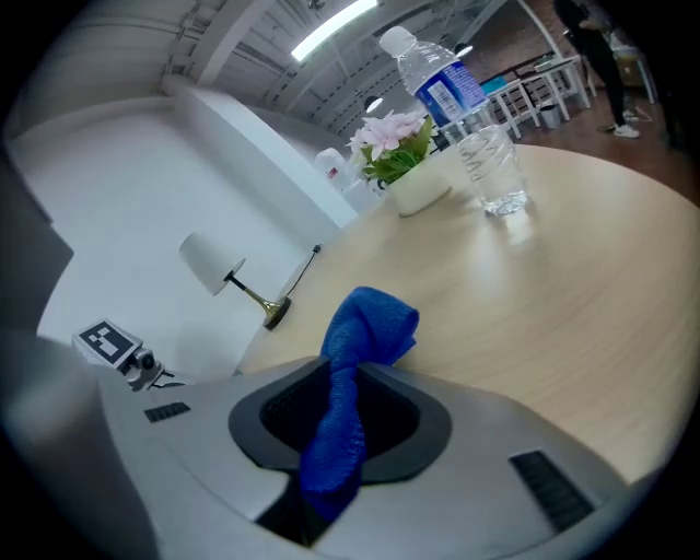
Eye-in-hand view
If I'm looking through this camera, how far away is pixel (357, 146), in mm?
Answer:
I'd say 276 millimetres.
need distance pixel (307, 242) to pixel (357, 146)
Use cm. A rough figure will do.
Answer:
About 97 centimetres apart.
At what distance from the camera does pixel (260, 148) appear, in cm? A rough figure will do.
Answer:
About 87 centimetres from the camera.
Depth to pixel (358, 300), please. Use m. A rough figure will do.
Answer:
0.12 metres or so.
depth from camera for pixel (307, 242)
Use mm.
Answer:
I'd say 1201 millimetres.
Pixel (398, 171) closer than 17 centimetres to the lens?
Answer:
No
